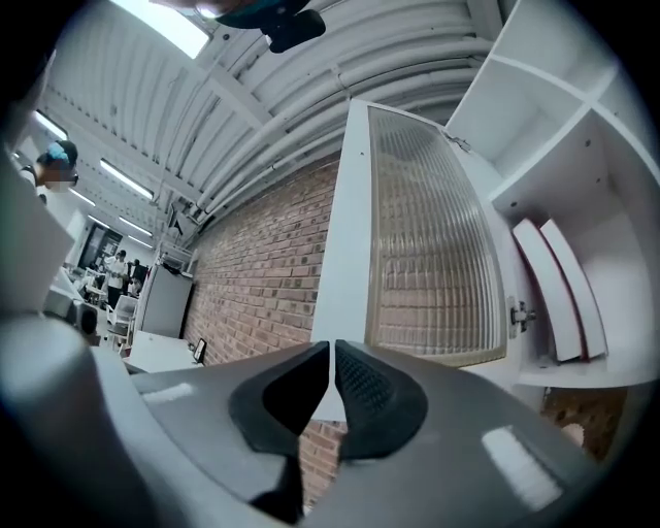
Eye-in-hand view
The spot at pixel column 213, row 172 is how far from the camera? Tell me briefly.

The z-distance from the camera to the spot at pixel column 213, row 172 is 1.723 metres.

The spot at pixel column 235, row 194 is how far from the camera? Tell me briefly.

The z-distance from the camera to the spot at pixel column 235, row 194 is 1.557 metres.

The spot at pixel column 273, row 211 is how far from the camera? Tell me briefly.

The z-distance from the camera to the spot at pixel column 273, row 211 is 1.185 metres.

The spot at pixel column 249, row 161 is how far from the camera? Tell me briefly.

The z-distance from the camera to the spot at pixel column 249, row 161 is 1.445 metres.

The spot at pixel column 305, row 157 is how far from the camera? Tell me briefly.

The z-distance from the camera to the spot at pixel column 305, row 157 is 1.211 metres.

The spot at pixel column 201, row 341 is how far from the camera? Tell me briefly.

The z-distance from the camera to the spot at pixel column 201, row 341 is 1.063 metres.

